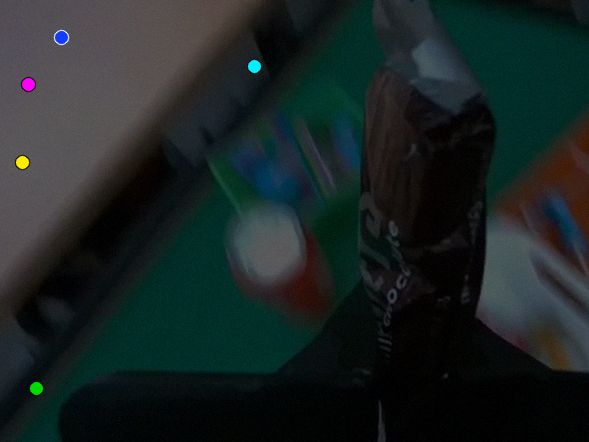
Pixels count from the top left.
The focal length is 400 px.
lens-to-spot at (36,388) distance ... 40cm
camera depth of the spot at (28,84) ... 61cm
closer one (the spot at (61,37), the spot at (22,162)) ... the spot at (22,162)
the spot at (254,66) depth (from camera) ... 55cm
